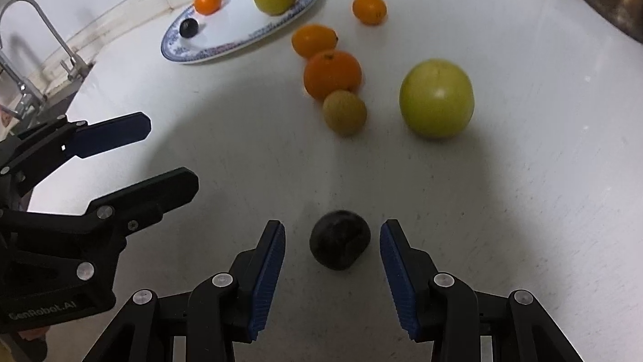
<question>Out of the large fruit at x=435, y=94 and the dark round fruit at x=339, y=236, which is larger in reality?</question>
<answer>large fruit</answer>
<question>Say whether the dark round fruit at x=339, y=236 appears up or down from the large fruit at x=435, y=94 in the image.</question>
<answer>down</answer>
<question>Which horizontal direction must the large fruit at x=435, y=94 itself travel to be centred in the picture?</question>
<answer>left</answer>
